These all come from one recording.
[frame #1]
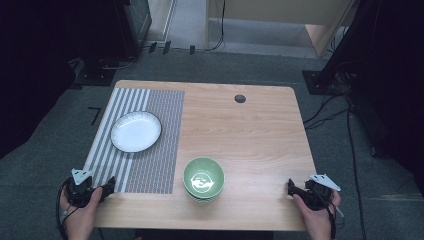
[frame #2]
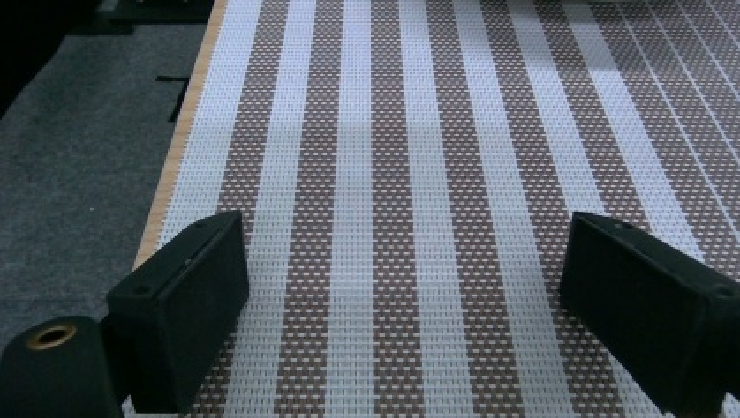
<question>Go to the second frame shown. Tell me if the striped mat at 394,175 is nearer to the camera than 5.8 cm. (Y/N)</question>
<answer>N.</answer>
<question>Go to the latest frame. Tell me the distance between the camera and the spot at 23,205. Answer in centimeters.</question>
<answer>About 86.1 cm.</answer>
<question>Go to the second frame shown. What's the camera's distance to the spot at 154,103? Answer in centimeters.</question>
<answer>About 101.1 cm.</answer>
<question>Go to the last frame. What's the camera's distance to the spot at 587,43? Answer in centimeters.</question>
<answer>About 14.7 cm.</answer>
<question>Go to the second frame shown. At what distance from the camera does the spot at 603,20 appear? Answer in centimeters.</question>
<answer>About 15.3 cm.</answer>
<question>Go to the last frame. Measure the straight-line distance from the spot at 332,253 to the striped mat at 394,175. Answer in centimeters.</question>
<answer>About 3.1 cm.</answer>
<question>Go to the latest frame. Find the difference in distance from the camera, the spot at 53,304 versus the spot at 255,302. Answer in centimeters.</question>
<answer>About 65.8 cm.</answer>
